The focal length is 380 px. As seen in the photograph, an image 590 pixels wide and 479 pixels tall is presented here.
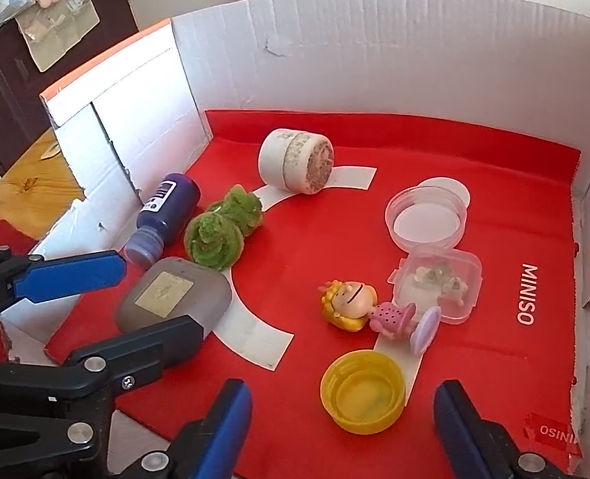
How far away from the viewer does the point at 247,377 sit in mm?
148

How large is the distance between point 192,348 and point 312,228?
0.093 meters

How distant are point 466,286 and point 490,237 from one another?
0.045 m

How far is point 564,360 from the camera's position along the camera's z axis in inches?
4.63

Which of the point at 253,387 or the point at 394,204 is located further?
the point at 394,204

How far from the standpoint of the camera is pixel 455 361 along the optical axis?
132mm

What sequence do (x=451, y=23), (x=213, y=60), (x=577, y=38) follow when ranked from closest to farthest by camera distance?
(x=577, y=38), (x=451, y=23), (x=213, y=60)

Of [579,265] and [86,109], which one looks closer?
[579,265]

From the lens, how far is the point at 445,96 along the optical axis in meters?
0.191

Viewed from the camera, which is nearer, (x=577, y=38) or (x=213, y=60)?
(x=577, y=38)

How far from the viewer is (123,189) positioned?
0.232 meters

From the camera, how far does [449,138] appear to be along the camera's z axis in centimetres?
20.6

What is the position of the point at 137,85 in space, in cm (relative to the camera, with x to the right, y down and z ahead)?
(-10.4, -10.3, 21.8)

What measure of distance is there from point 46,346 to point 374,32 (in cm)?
25.3

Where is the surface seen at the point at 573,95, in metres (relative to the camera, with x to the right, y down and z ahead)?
(0.138, -0.081, 0.146)

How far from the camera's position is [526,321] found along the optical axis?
135 millimetres

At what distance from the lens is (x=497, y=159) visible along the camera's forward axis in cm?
19.7

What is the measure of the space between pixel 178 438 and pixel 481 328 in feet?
0.402

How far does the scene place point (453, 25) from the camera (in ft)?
0.530

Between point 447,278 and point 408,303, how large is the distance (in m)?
0.020

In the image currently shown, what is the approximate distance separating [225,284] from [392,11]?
0.543 feet

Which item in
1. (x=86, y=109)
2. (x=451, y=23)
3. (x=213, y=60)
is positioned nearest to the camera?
(x=451, y=23)

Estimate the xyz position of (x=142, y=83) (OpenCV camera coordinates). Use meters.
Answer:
(-0.102, -0.105, 0.221)
